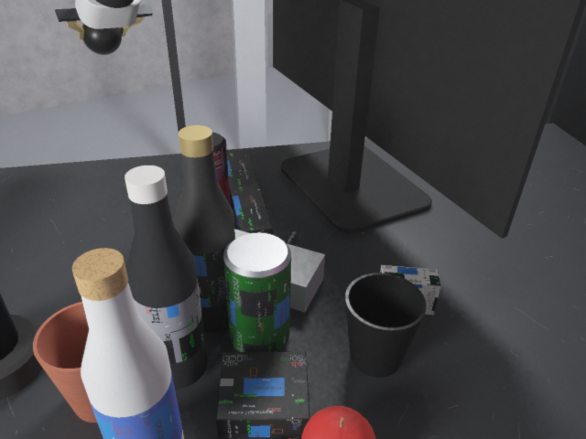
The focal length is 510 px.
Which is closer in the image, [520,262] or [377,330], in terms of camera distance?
[377,330]

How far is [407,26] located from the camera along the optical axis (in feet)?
1.969

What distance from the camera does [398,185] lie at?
2.648 ft

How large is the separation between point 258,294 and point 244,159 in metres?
0.370

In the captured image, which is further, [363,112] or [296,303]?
[363,112]

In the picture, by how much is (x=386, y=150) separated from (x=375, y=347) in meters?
0.311

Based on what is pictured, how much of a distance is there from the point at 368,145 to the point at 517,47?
467 millimetres

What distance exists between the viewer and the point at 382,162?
86.5 cm

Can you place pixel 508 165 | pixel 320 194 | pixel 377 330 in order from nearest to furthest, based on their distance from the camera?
pixel 377 330, pixel 508 165, pixel 320 194

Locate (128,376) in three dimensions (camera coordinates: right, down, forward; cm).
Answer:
(-11.0, 10.5, 34.0)

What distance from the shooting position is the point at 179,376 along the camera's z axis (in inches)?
19.58

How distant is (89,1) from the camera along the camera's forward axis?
65.3cm

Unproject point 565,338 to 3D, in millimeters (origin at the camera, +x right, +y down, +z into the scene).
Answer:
(305, 134, 570)

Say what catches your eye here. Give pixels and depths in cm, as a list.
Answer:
- bottle [123, 356]: 33.5 cm
- cup [384, 310]: 54.5 cm
- ball [102, 39]: 73.8 cm

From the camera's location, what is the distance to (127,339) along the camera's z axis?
13.18 inches

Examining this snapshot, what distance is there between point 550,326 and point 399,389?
20.8cm

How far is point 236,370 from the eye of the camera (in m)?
0.492

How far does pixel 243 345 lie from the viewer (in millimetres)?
531
